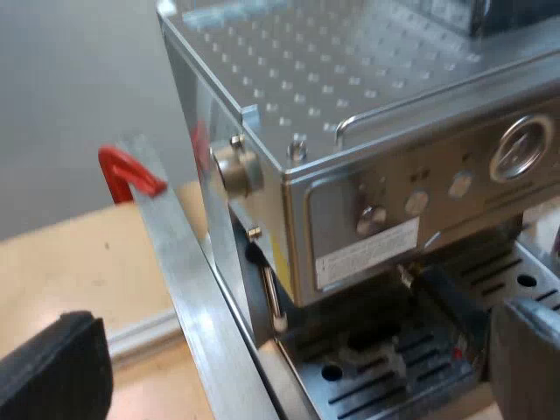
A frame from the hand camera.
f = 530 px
Prompt: So how far away from us is the spot at pixel x=253, y=37 in this picture?
Response: 14.2 inches

Prompt: From this vantage point, how far off is the spot at pixel x=17, y=210?
Response: 40.1 inches

Prompt: Range to the spot at pixel x=104, y=361?
Response: 4.6 inches

Prompt: Depth of the spot at pixel x=477, y=286 from the viewer?
Response: 20.8 inches

